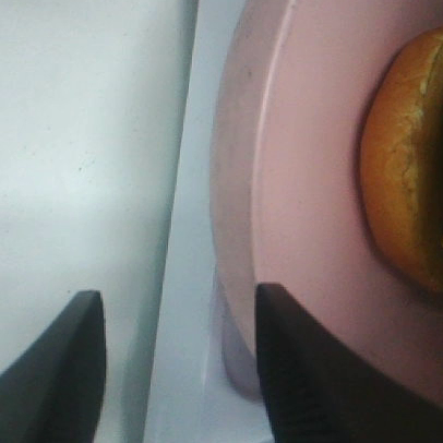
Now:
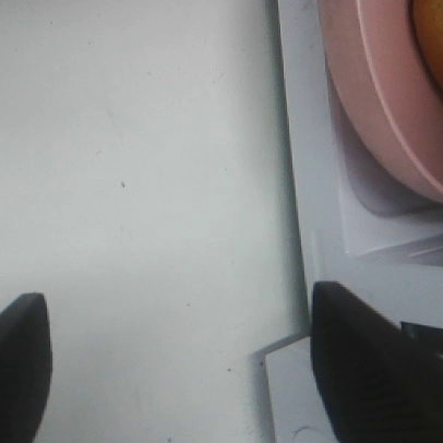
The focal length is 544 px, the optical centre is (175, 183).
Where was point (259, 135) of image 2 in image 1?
[125, 267]
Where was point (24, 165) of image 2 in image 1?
out of view
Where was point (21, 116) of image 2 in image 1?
out of view
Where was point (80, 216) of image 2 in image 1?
out of view
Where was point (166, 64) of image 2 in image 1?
out of view
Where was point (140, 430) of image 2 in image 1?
out of view
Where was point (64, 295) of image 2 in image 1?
out of view
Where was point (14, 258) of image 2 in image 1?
out of view
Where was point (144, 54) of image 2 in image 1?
out of view
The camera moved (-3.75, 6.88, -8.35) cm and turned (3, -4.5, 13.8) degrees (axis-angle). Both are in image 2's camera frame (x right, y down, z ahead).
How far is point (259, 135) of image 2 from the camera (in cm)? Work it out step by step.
Match in image 1: (125, 267)
Lens distortion: small
With the camera's turn undone = (125, 267) rotated by (-3, 4.5, -13.8) degrees = (192, 300)
Parallax in y = 300 - 135 = 165 px
Pixels from centre = 300 - 183 = 117 px
Depth = (focal length * move down - pixels from centre * move ahead) / parallax = (544 * 6.88 - 117 * (-8.35)) / 165 = (3742.72 - (-976.95)) / 165 = 4719.67 / 165 = 28.6 cm
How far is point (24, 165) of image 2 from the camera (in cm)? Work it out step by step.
Match in image 1: out of view, so can't triangulate
Estimated depth ~ 21.4 cm
